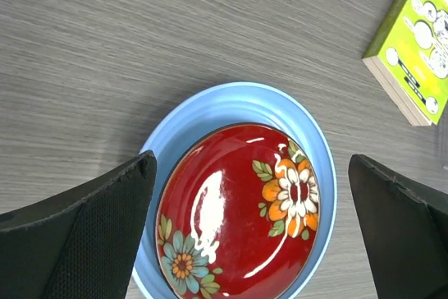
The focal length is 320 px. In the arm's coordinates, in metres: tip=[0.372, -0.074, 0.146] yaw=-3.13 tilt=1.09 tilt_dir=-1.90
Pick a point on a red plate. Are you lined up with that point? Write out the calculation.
Red plate: at (237, 216)
Spot straight below the gripper: (179, 157)
Gap right in the image ≈ 0.055 m
Gap up in the image ≈ -0.050 m
Image right, in the arm's axes = (cos(yaw), sin(yaw)) = (cos(-3.13), sin(-3.13)) = (-1.000, -0.012)
Image up, in the arm's axes = (-sin(yaw), cos(yaw)) = (0.012, -1.000)
Move = gap right · image right + gap up · image up = 0.055 · (-1.000, -0.012) + (-0.050) · (0.012, -1.000) = (-0.056, 0.049) m
New position = tip + move = (0.372, -0.074) + (-0.056, 0.049) = (0.316, -0.025) m
Length of the move = √((-0.056)² + 0.049²) = 0.074 m
Lined up (within 0.02 m)? 0.074 ≥ 0.02, so no
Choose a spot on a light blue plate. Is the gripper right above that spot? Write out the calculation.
Light blue plate: at (226, 104)
Spot straight below the gripper: (179, 157)
Gap right in the image ≈ 0.039 m
Gap up in the image ≈ 0.043 m
Image right, in the arm's axes = (cos(yaw), sin(yaw)) = (cos(-3.13), sin(-3.13)) = (-1.000, -0.012)
Image up, in the arm's axes = (-sin(yaw), cos(yaw)) = (0.012, -1.000)
Move = gap right · image right + gap up · image up = 0.039 · (-1.000, -0.012) + 0.043 · (0.012, -1.000) = (-0.038, -0.043) m
New position = tip + move = (0.372, -0.074) + (-0.038, -0.043) = (0.334, -0.117) m
Length of the move = √((-0.038)² + (-0.043)²) = 0.057 m
Lined up (within 0.02 m)? 0.057 ≥ 0.02, so no
